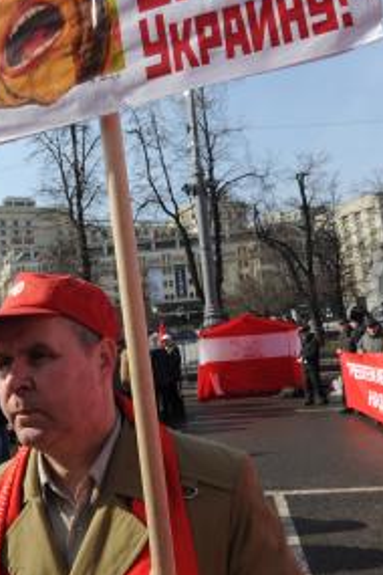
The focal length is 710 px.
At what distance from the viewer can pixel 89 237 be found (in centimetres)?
3509

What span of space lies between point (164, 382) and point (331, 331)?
3737 centimetres

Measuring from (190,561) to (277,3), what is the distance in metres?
1.20

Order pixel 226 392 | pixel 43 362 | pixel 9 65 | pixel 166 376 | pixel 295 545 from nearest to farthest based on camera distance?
1. pixel 9 65
2. pixel 43 362
3. pixel 295 545
4. pixel 166 376
5. pixel 226 392

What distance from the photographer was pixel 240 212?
34.2m

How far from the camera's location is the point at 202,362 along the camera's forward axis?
770 inches

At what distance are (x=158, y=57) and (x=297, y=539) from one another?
20.0 ft

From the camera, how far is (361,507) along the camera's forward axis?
7801 mm

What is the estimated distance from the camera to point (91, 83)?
4.91 feet

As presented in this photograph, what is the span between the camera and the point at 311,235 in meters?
37.8

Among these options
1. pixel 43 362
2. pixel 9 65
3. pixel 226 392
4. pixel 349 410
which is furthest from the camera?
pixel 226 392

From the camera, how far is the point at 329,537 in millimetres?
6811

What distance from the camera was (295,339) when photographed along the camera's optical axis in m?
19.2

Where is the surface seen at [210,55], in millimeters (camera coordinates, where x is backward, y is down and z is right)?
(-1438, -474, 37)

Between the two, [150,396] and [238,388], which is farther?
[238,388]

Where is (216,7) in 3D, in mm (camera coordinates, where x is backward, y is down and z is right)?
(-1437, -573, 50)

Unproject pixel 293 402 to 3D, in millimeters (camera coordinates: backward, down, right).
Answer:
(-17741, 2787, 2453)

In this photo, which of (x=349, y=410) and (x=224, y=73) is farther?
(x=349, y=410)

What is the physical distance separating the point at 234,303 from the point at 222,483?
6851cm

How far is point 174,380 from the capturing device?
14130 millimetres

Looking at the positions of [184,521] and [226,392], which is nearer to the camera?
[184,521]

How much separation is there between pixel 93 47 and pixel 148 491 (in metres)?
0.92

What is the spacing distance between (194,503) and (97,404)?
0.37 m
